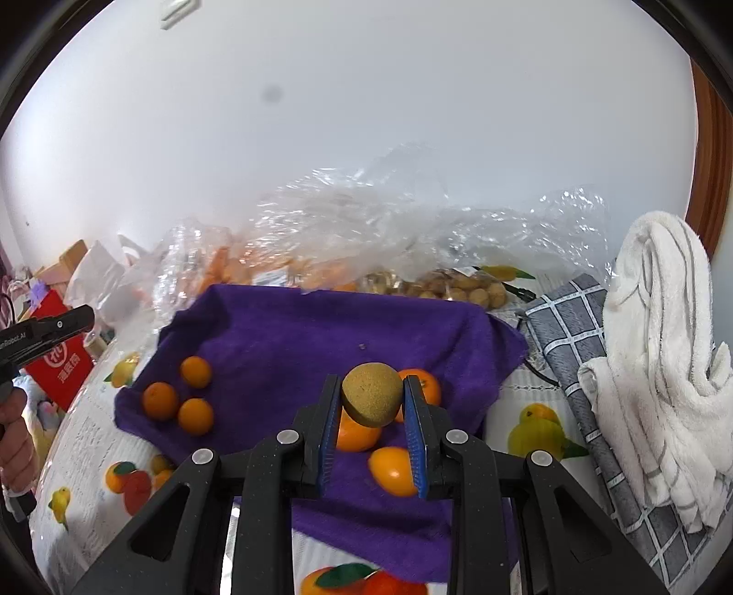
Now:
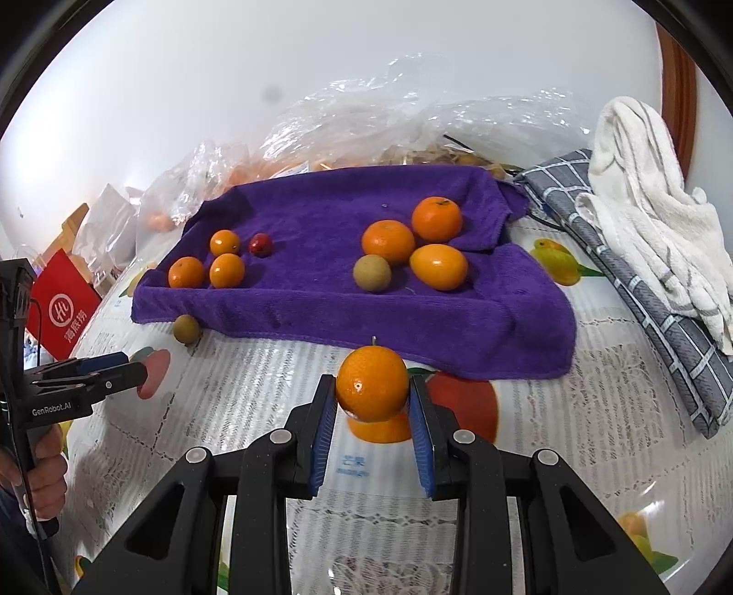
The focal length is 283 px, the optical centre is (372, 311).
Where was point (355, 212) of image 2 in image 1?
[329, 352]
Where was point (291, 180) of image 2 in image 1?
[268, 292]
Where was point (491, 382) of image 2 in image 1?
[426, 583]
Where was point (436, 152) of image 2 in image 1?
[430, 271]
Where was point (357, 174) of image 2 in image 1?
[335, 300]
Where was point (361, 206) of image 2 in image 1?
[338, 343]
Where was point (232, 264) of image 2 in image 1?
[201, 412]
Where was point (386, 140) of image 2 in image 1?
[372, 256]
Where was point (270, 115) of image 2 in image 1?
[254, 193]
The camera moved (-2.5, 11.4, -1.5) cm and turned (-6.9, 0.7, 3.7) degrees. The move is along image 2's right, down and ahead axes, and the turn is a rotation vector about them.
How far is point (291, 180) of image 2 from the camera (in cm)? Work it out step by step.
In image 1: (268, 292)
Lens distortion: too large to triangulate
Depth ≈ 31.7 cm
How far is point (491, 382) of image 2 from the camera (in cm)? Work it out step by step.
In image 1: (426, 583)
Lens distortion: too large to triangulate
Depth ≈ 14.8 cm
